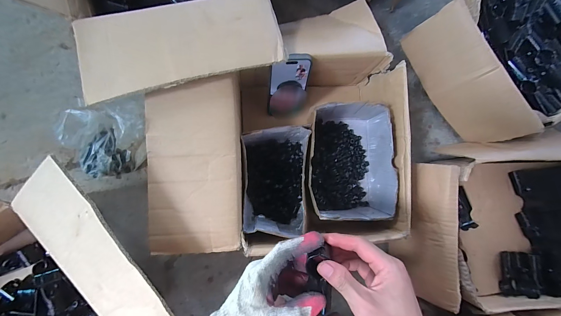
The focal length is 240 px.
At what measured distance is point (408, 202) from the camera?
42.2 centimetres

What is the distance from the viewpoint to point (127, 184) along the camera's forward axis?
49.0cm

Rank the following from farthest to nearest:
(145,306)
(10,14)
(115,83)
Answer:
(10,14) → (115,83) → (145,306)

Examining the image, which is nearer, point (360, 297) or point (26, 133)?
point (360, 297)

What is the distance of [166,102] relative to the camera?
36.5 centimetres

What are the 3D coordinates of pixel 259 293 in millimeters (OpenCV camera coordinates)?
(-24, 149, 267)

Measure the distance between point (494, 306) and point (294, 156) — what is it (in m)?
0.454

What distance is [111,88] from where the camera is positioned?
346 millimetres

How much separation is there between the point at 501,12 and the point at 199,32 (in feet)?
1.905

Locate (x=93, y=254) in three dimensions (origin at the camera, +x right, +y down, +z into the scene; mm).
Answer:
(-240, 123, 311)

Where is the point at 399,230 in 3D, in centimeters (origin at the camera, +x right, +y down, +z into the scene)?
(21.0, 12.7, 42.8)

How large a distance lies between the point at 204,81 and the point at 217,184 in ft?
0.526

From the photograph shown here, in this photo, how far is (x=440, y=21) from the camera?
0.488m

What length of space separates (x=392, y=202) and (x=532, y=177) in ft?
1.031

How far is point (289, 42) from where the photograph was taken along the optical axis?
41.6 centimetres

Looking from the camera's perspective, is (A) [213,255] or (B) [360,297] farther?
(A) [213,255]

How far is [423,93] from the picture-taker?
0.575 m

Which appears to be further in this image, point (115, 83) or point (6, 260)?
point (6, 260)

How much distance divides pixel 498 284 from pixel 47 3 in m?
0.910

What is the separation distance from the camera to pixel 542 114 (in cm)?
47.1

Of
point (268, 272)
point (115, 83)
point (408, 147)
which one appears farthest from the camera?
point (408, 147)

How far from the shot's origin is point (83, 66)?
0.352 metres
